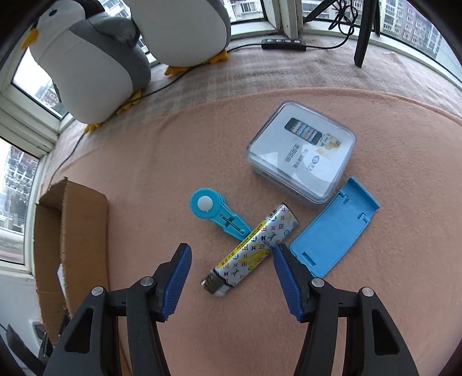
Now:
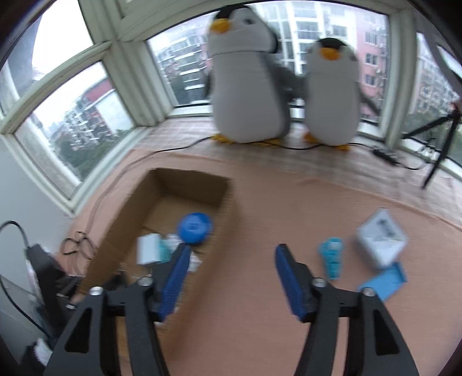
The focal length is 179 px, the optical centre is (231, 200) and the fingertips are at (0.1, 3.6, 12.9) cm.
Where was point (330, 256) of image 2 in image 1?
[212, 217]
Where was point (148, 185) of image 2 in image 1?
[42, 218]
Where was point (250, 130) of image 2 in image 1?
[102, 103]
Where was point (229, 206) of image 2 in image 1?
[65, 212]
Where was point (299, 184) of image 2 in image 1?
[160, 129]
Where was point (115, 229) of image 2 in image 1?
[41, 276]
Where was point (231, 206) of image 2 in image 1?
[69, 209]
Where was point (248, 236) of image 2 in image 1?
[121, 225]
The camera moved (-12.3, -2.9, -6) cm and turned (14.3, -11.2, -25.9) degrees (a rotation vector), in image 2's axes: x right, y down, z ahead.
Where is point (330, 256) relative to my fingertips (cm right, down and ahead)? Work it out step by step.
Same point in image 1: (212, 217)
Lens distortion: too large to triangulate
Estimated depth: about 18.3 cm
Right of the camera: about 11.8 cm
Down from the camera: about 6.7 cm
Offset = (right, down, depth) - fingertips = (11.8, 6.7, 18.3) - (0.1, 3.6, 12.9) = (11.7, 3.1, 5.4) cm
Is that point where the fingertips would close? no
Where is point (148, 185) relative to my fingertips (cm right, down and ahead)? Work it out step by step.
Same point in image 1: (42, 218)
Lens distortion: too large to triangulate
Estimated depth: about 28.9 cm
Right of the camera: about -14.6 cm
Down from the camera: about -2.7 cm
Offset = (right, down, depth) - fingertips = (-14.6, -2.7, 28.9) - (0.1, 3.6, 12.9) = (-14.7, -6.3, 16.0) cm
Is that point where the fingertips would close? no
